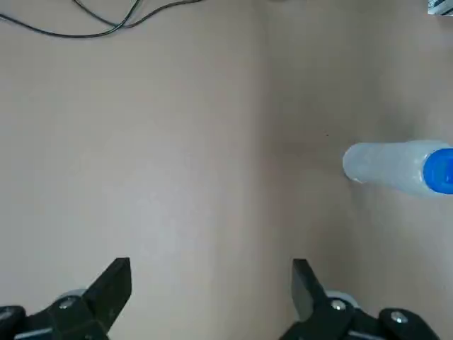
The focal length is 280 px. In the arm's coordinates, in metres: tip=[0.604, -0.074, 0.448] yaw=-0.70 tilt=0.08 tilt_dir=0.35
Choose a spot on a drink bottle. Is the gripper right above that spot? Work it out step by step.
Drink bottle: at (400, 168)
Spot straight below the gripper: (219, 185)
Error right in the image ≈ 0.273 m
Error up in the image ≈ 0.043 m
Image right, in the arm's axes = (cos(yaw), sin(yaw)) = (cos(-0.70), sin(-0.70)) = (0.765, -0.644)
Image up, in the arm's axes = (-sin(yaw), cos(yaw)) = (0.644, 0.765)
Move = error right * image right + error up * image up = 0.273 * (0.765, -0.644) + 0.043 * (0.644, 0.765) = (0.237, -0.143) m
Target = tip + move = (0.604, -0.074) + (0.237, -0.143) = (0.841, -0.217) m
Length of the move = sqrt(0.237^2 + (-0.143)^2) = 0.277 m
Lined up (within 0.02 m)? 0.277 >= 0.02, so no
